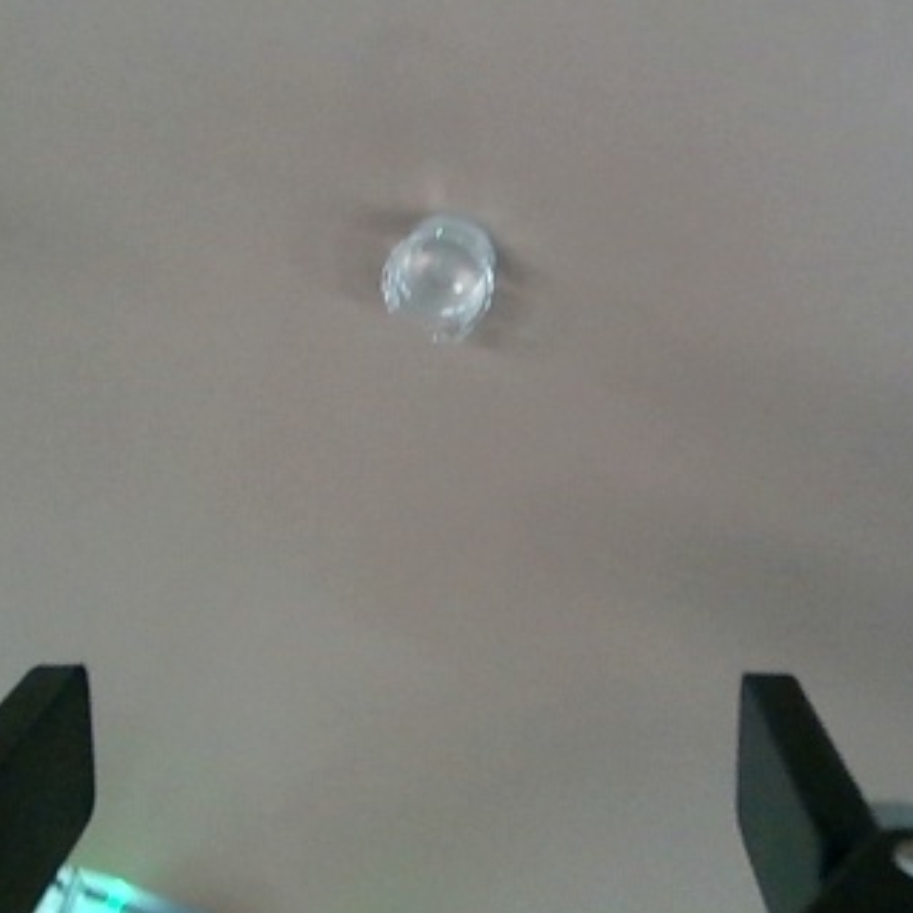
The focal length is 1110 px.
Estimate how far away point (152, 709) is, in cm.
61.5
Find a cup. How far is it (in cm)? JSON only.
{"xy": [437, 272], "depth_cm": 50.4}
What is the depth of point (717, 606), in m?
0.57
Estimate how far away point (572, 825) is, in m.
0.61
